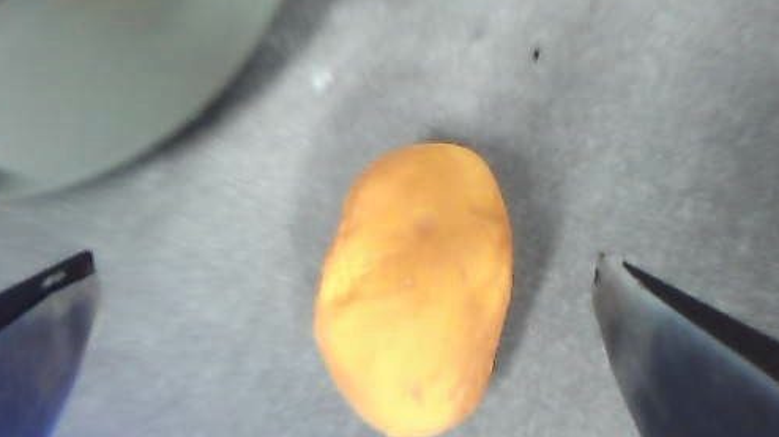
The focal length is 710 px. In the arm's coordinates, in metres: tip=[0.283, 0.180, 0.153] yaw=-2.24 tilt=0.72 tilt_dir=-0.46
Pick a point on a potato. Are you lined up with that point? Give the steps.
Potato: pixel (417, 289)
Where the gripper would land if lowered vertically: (392, 308)
Gap right in the image ≈ 0.007 m
Gap up in the image ≈ 0.006 m
Image right, in the arm's axes = (cos(yaw), sin(yaw)) = (cos(-2.24), sin(-2.24)) = (-0.620, -0.784)
Image up, in the arm's axes = (-sin(yaw), cos(yaw)) = (0.784, -0.620)
Move = gap right × image right + gap up × image up = 0.007 × (-0.620, -0.784) + 0.006 × (0.784, -0.620) = (0.000, -0.009) m
New position = tip + move = (0.283, 0.180) + (0.000, -0.009) = (0.283, 0.171) m
Distance to move = √(0.000² + (-0.009)²) = 0.009 m
Lined up (within 0.02 m)? 0.009 < 0.02, so yes
